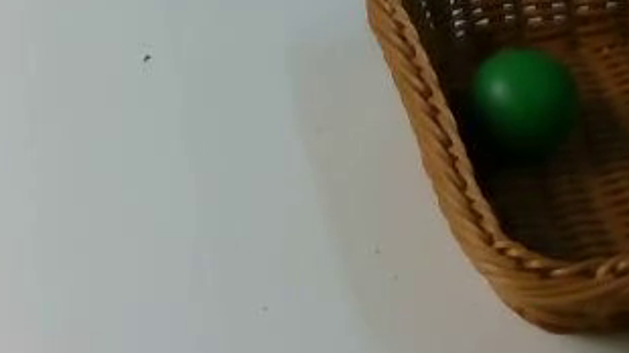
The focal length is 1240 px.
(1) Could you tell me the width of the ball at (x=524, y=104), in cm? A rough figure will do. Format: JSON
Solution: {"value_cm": 4}
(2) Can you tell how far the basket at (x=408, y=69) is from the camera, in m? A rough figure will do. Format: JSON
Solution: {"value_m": 0.47}
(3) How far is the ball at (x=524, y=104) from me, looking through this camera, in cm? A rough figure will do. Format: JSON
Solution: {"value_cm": 49}
